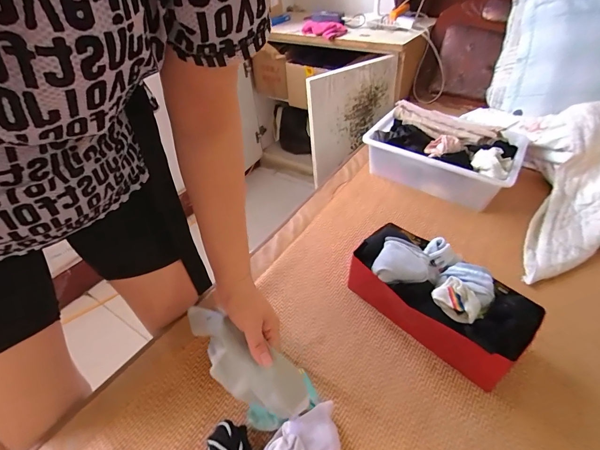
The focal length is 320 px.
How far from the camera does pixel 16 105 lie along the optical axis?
0.674 ft

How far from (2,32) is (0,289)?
1.422ft

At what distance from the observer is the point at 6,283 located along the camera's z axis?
462 mm

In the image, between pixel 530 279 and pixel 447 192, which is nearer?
pixel 530 279

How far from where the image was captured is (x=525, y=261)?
25.86 inches

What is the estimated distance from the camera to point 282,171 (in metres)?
1.73

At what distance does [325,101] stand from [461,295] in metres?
0.76

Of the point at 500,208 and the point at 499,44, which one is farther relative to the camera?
the point at 499,44

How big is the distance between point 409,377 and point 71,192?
520 mm

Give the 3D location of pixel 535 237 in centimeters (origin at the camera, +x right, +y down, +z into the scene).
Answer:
(49.3, 2.7, 67.5)

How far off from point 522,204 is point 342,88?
0.62 m

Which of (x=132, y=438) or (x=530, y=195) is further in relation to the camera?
(x=530, y=195)

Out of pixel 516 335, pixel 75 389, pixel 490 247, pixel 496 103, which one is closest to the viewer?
pixel 516 335

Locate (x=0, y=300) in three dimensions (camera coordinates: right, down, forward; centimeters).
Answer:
(-42.7, 10.7, 45.9)

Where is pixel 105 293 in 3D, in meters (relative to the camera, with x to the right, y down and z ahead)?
(-0.717, 0.250, 1.186)

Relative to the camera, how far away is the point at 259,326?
0.41 meters

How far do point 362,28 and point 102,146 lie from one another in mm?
1179

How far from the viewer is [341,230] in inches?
29.77

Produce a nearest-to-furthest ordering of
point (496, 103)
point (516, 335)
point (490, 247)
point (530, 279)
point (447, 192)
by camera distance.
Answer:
point (516, 335), point (530, 279), point (490, 247), point (447, 192), point (496, 103)

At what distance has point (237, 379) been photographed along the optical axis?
0.40m

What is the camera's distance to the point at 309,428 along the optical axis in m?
0.42

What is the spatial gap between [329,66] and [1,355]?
48.11 inches

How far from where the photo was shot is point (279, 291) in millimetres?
617
